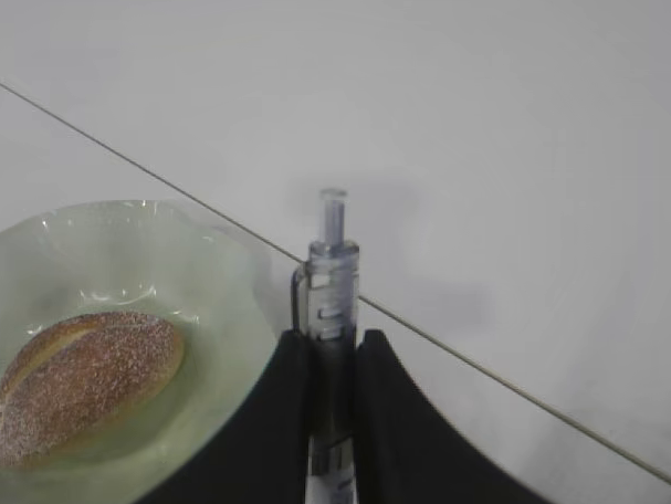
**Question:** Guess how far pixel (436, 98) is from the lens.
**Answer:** 19.3 inches

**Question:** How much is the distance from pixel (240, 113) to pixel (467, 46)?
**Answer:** 9.1 inches

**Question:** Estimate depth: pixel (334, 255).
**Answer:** 4.2 inches

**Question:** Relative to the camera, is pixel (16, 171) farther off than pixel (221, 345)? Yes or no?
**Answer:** yes

